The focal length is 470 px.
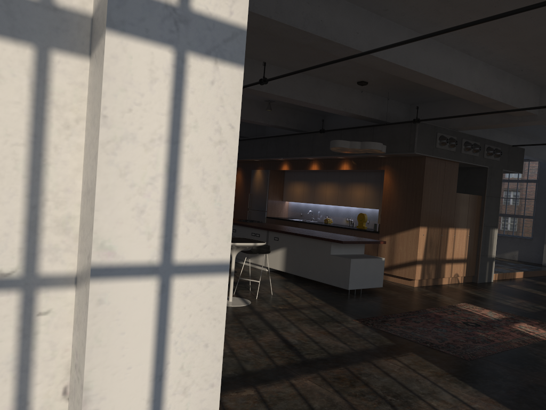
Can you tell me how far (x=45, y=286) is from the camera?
1.25 m

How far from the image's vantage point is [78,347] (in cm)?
126

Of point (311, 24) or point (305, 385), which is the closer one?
point (305, 385)

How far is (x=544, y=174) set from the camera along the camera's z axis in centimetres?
1683

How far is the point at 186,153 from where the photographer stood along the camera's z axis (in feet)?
4.35

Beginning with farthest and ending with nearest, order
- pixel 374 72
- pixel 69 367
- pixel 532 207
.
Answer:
pixel 532 207, pixel 374 72, pixel 69 367

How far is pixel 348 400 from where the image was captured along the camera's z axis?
3.92m

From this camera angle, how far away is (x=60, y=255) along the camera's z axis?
1.27 meters

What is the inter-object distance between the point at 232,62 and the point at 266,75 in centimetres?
721

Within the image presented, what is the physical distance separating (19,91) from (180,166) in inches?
17.0

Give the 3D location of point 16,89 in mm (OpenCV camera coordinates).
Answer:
(-691, -314, 1180)

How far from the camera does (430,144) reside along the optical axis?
9.58 m

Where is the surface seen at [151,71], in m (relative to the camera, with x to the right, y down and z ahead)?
(-0.37, -0.38, 1.25)

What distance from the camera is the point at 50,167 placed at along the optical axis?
4.07ft

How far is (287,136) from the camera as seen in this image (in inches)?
497

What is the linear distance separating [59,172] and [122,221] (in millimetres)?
219

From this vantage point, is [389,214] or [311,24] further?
[389,214]

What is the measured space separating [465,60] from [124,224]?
690cm

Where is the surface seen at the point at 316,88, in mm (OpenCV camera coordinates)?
(455, -2418, 9038)

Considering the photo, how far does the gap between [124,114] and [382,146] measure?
790cm

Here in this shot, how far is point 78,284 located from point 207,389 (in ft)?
1.61

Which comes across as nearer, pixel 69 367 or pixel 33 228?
pixel 33 228

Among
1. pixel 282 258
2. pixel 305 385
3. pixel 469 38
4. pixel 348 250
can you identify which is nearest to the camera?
pixel 305 385
